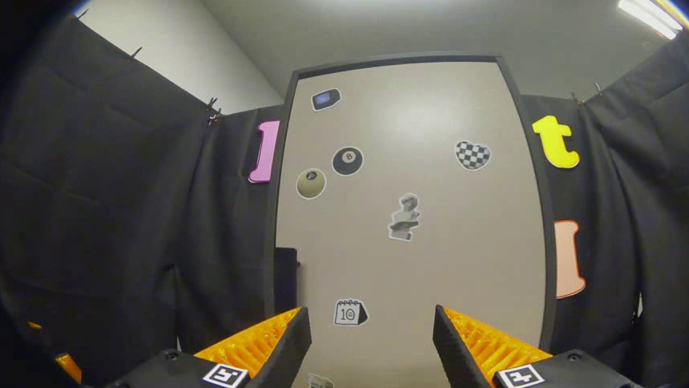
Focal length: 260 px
Find the distance between the door handle at (285, 280) and the closed cabinet door at (412, 247).
Answer: 16.7 cm
hey which is further back, the door handle at (285, 280) or pixel (276, 46)
Answer: pixel (276, 46)
Work out how far the closed cabinet door at (412, 247) is from the camera's viewpoint.
Answer: 29.0 cm
Depth-wise, how much farther is pixel (319, 18) than pixel (388, 288)?
Answer: 134.3 cm
Give me the depth of pixel (461, 259).
Answer: 26.6 cm
